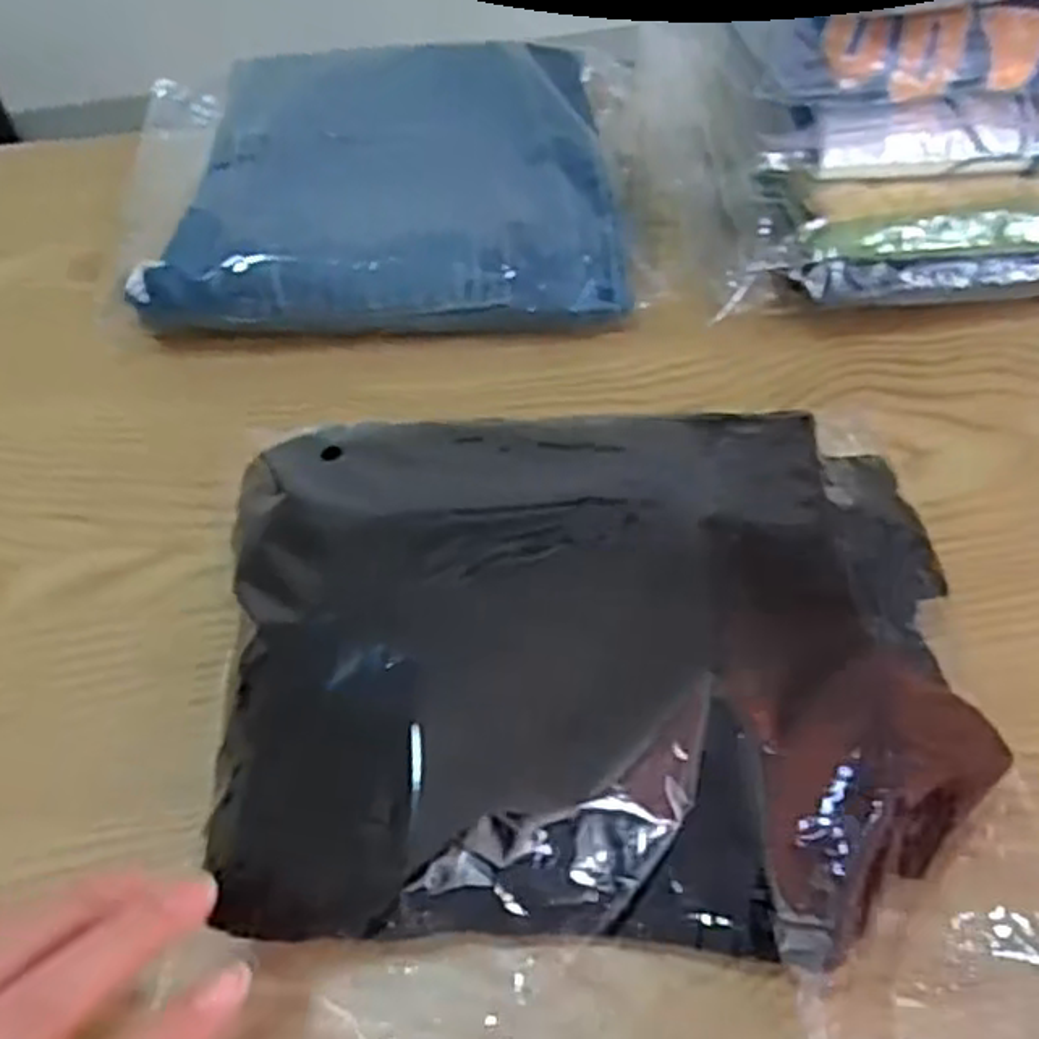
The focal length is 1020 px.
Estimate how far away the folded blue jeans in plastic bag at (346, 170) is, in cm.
53.9
